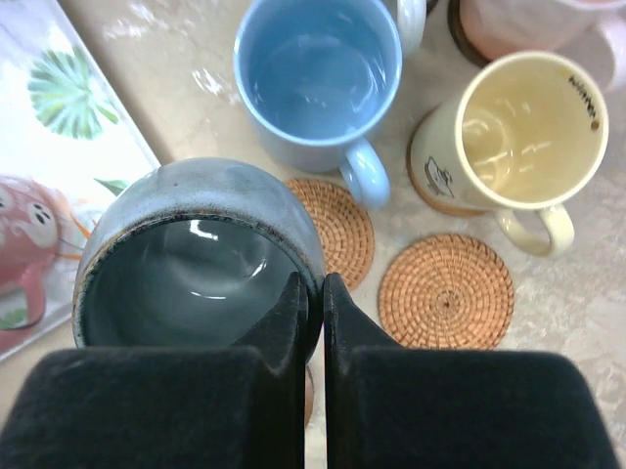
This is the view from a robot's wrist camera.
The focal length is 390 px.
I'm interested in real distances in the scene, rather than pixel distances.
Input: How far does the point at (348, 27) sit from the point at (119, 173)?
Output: 198 mm
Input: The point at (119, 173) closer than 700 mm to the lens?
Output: yes
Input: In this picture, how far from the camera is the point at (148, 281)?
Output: 167 mm
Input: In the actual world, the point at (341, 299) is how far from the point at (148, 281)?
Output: 98 mm
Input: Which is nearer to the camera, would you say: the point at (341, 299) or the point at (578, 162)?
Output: the point at (341, 299)
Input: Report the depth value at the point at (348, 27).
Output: 244 mm
